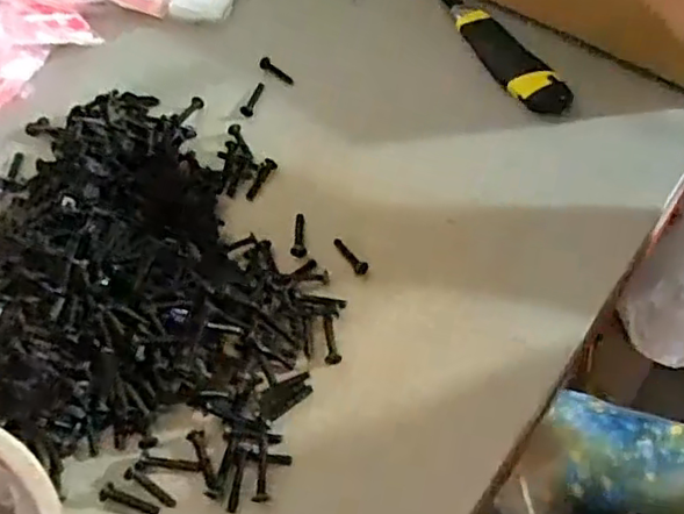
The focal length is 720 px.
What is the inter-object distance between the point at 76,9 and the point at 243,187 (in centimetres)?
30.0

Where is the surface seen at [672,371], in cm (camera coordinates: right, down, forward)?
(54.0, 18.6, 111.6)

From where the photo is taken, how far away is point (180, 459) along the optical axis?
1.582 ft

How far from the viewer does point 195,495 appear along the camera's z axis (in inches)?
18.58

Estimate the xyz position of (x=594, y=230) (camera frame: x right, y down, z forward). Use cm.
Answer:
(18.8, -2.0, 51.3)

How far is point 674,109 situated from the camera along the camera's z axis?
1.798 feet

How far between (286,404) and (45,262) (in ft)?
0.664

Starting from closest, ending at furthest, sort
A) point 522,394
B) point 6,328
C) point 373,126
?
point 522,394 → point 6,328 → point 373,126

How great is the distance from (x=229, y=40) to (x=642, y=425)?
1.675 feet

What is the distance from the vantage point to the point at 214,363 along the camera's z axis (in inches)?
19.94

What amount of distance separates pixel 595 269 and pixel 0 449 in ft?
1.254

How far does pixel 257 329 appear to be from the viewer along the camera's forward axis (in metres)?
0.514

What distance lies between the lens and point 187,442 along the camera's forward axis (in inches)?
19.14

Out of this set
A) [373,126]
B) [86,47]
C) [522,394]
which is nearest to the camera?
[522,394]

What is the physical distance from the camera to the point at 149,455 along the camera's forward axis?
48.5 centimetres

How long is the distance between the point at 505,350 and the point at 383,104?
24.6 centimetres

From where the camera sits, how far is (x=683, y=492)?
539mm

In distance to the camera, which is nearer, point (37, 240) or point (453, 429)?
point (453, 429)

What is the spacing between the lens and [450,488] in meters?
0.475

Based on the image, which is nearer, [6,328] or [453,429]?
[453,429]

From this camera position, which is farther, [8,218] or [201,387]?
[8,218]

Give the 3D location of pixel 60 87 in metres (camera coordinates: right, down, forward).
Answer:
(-0.251, -0.157, 0.699)

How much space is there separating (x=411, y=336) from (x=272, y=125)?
0.778 feet
